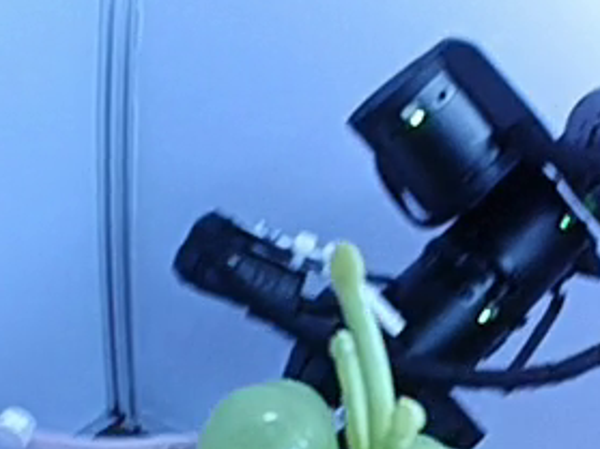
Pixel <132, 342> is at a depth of 906 mm.
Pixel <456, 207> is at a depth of 321 mm.
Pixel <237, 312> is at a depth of 828 mm.
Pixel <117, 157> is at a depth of 835 mm.
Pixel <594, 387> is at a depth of 669 mm.
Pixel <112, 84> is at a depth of 813 mm.
